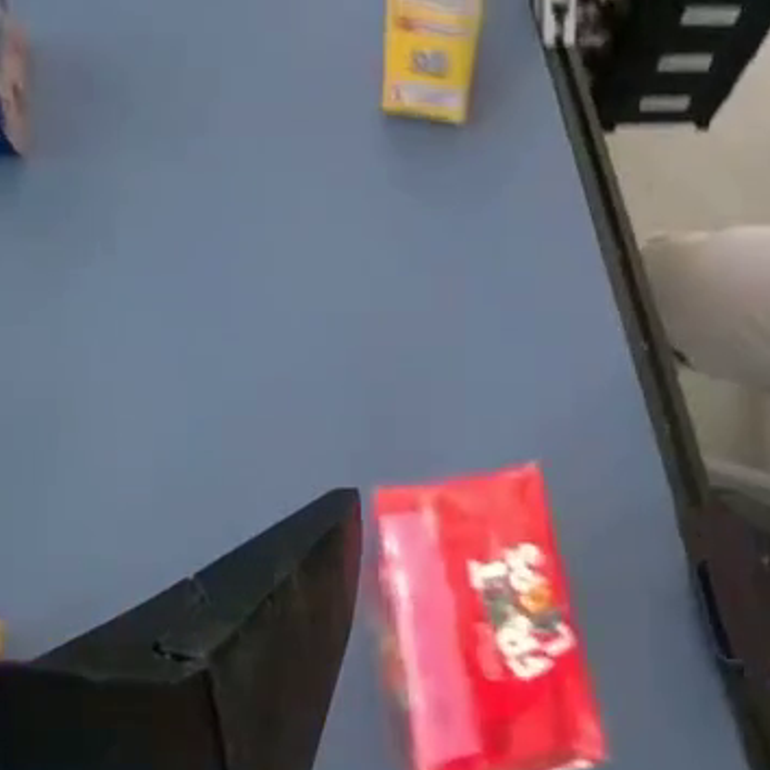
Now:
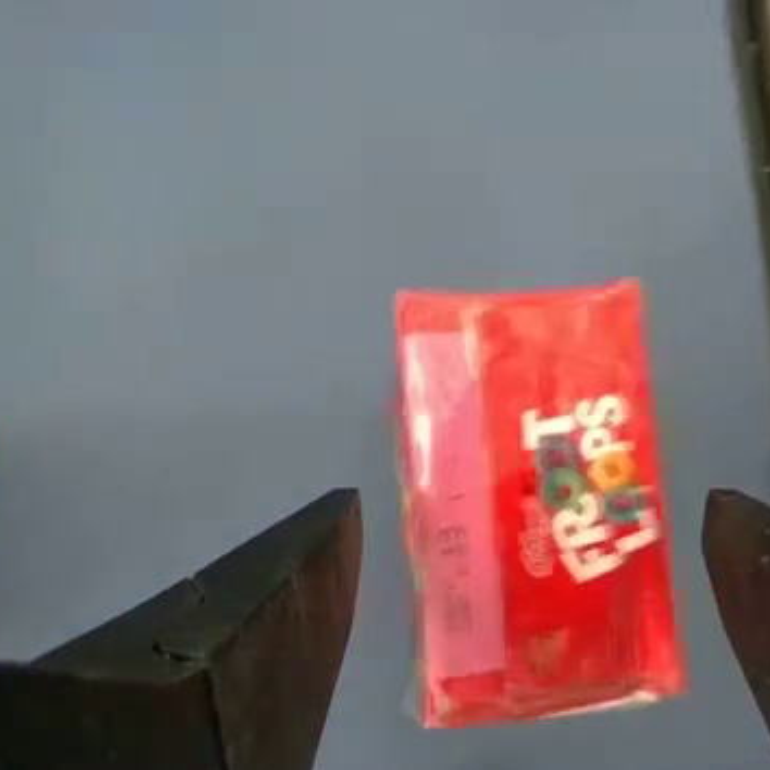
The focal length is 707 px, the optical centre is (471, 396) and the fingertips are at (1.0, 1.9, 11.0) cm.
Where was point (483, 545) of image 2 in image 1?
[451, 661]
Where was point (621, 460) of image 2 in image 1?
[541, 590]
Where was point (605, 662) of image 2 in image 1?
[548, 739]
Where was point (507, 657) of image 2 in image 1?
[477, 743]
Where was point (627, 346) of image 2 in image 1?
[536, 508]
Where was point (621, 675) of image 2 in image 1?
[561, 748]
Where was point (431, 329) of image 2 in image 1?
[400, 510]
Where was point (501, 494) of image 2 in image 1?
[460, 623]
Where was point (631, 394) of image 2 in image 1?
[543, 542]
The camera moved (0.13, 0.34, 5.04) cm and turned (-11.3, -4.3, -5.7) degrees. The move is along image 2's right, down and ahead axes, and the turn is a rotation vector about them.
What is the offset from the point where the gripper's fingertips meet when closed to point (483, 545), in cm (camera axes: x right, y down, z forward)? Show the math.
Same point in image 1: (451, 661)
Lens distortion: small
Corrected for the turn = (451, 661) rotated by (11.3, 4.3, 5.7) degrees = (486, 511)
Parallax in y = 511 - 545 = -34 px
Pixels from centre = 511 - 396 = 115 px
Depth = (focal length * move down - pixels from centre * move ahead) / parallax = (707 * 0.34 - 115 * 5.04) / (-34) = (240.38 - 579.6) / (-34) = -339.22 / (-34) = 10.0 cm
Right of the camera = (x - centre x) * depth / focal length = (483 - 471) * 10.0 / 707 = 0.2 cm
Down from the camera = (y - centre y) * depth / focal length = (545 - 396) * 10.0 / 707 = 2.1 cm
From the fingertips = (right, down, depth) - fingertips = (0.2, 2.1, 10.0) - (1.0, 1.9, 11.0) = (-0.8, 0.2, -1.0) cm
If I closed now, would that point be between the fingertips? yes
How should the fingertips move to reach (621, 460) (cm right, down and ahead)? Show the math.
Same point in image 1: (541, 590)
Lens distortion: small
Corrected for the turn = (541, 590) rotated by (11.3, 4.3, 5.7) degrees = (579, 456)
Parallax in x = 579 - 621 = -42 px
Pixels from centre = 579 - 471 = 108 px
Depth = (focal length * move right - pixels from centre * move ahead) / parallax = (707 * 0.13 - 108 * 5.04) / (-42) = (91.91 - 544.32) / (-42) = -452.41 / (-42) = 10.8 cm
Right of the camera = (x - centre x) * depth / focal length = (621 - 471) * 10.8 / 707 = 2.3 cm
Down from the camera = (y - centre y) * depth / focal length = (460 - 396) * 10.8 / 707 = 1.0 cm
From the fingertips = (right, down, depth) - fingertips = (2.3, 1.0, 10.8) - (1.0, 1.9, 11.0) = (1.3, -0.9, -0.2) cm
If I closed now, would that point be between the fingertips? yes
